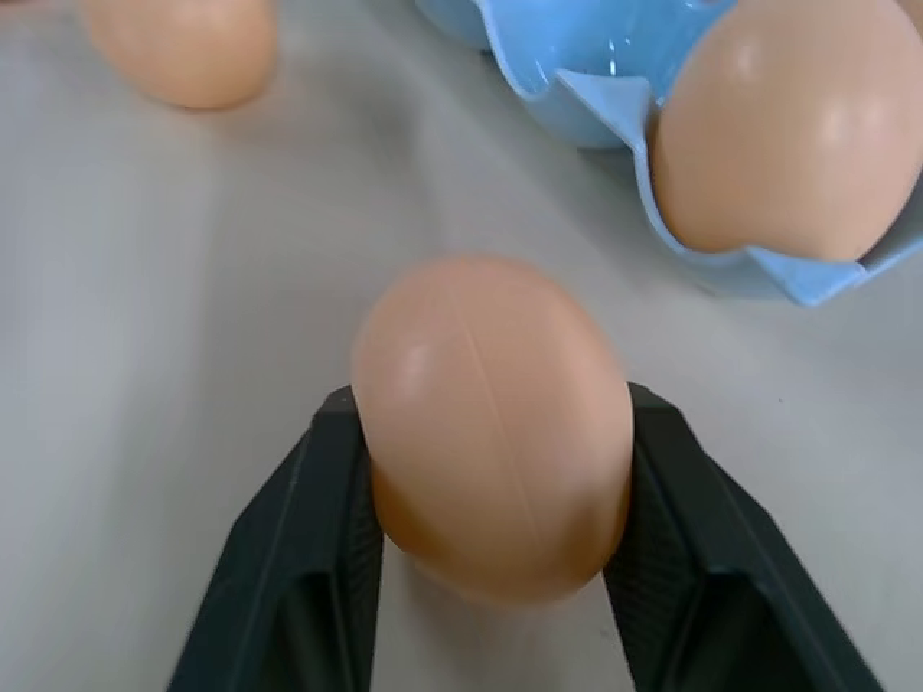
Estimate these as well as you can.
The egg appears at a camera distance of 6.6cm.
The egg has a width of 3.3cm.
